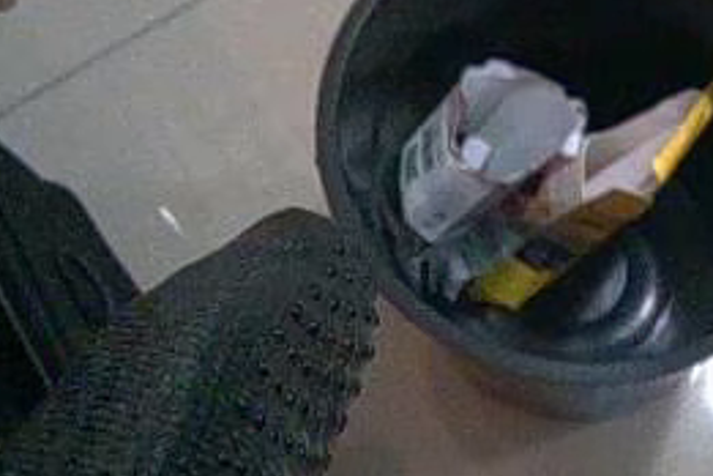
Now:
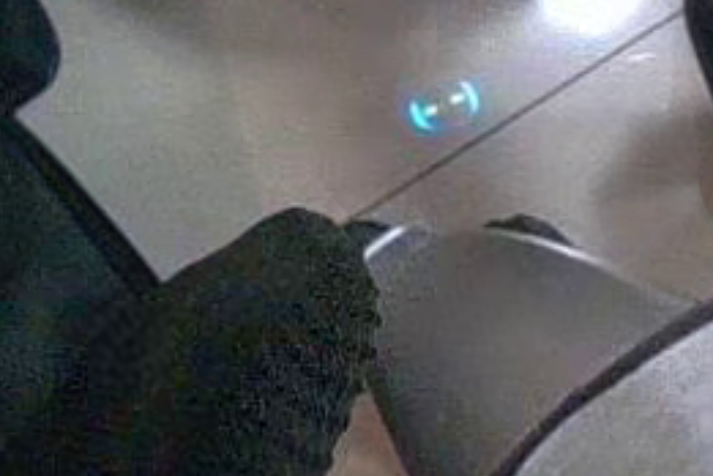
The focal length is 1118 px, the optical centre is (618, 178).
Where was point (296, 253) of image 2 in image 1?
on the gripper
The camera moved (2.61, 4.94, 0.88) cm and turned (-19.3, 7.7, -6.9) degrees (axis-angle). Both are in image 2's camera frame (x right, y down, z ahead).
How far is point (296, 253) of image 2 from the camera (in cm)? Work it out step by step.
Same point in image 1: it moves with the camera, so can't triangulate
Depth by eye ≈ 9.3 cm
